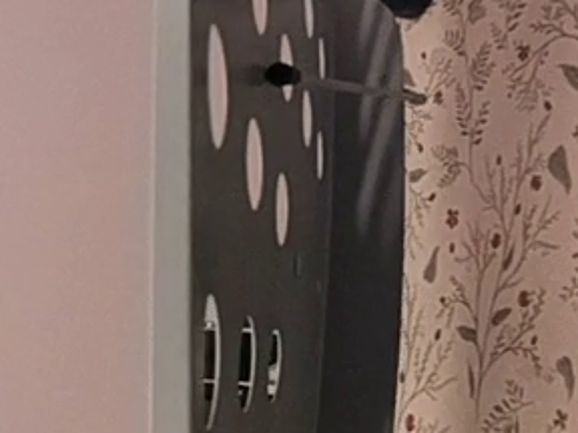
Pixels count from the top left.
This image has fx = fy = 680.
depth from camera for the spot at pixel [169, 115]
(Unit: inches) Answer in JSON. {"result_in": 3.1}
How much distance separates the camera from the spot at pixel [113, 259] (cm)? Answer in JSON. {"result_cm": 71.7}
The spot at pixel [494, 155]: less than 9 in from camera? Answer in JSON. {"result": false}
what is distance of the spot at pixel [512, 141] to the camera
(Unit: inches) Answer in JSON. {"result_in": 18.9}
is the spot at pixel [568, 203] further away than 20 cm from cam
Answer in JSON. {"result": true}
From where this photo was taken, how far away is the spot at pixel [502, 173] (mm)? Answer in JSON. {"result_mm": 486}
